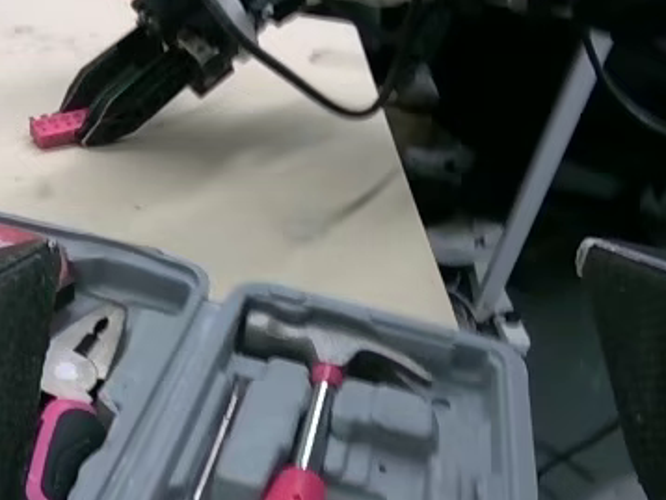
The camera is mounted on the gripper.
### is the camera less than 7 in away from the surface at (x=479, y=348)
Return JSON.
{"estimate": false}

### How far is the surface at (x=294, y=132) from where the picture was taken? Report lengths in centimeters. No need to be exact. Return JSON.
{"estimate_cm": 46}

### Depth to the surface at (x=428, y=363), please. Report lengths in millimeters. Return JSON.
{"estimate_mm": 274}

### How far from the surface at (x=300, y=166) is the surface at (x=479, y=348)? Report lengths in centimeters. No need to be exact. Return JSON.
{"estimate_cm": 19}

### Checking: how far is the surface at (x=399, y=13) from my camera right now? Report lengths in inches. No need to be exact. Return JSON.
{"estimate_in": 16}

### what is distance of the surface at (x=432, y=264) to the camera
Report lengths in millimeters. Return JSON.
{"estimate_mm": 367}

